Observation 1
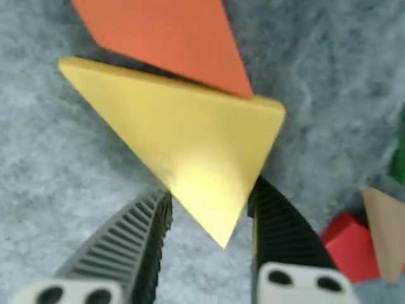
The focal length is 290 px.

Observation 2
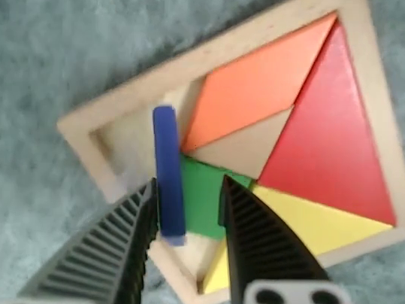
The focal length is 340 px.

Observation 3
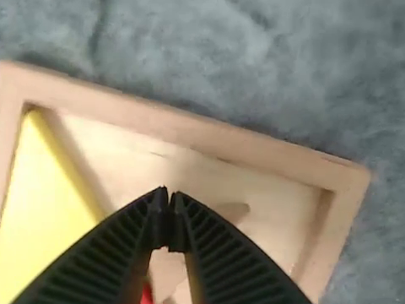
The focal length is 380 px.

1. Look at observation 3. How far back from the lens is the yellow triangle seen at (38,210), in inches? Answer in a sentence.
The distance between the lens and the yellow triangle seen at (38,210) is 5 in.
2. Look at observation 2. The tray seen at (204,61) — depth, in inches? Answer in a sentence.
The distance from the camera to the tray seen at (204,61) comes out to 5 in.
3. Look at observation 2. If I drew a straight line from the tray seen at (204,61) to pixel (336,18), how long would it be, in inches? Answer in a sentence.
Measured point to point, the tray seen at (204,61) and pixel (336,18) are 2 in apart.
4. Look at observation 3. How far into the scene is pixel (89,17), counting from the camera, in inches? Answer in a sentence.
Pixel (89,17) sits 5 in from the camera.
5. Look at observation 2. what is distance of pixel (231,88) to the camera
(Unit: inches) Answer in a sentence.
Seen from the camera, pixel (231,88) lies at a depth of 5 in.
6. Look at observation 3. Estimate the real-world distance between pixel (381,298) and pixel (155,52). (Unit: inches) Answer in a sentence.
Pixel (381,298) and pixel (155,52) sit about 5 in from each other.
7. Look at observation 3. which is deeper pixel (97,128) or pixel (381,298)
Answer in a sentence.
Between pixel (97,128) and pixel (381,298), the more distant from the lens is pixel (381,298).
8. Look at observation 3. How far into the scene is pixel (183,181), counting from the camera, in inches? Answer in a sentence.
The camera is separated from pixel (183,181) by 5 in.
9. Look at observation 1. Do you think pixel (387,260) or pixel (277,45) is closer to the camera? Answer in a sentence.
Looking at pixel (387,260) and pixel (277,45), the camera sits closer to pixel (277,45).
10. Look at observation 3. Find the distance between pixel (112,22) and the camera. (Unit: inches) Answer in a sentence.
From the lens, pixel (112,22) is about 5 in away.
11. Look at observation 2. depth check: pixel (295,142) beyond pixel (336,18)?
Yep
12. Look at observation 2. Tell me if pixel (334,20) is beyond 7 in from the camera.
Nope
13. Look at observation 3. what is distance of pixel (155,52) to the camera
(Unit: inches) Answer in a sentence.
In camera coordinates, pixel (155,52) has a depth of 5 in.
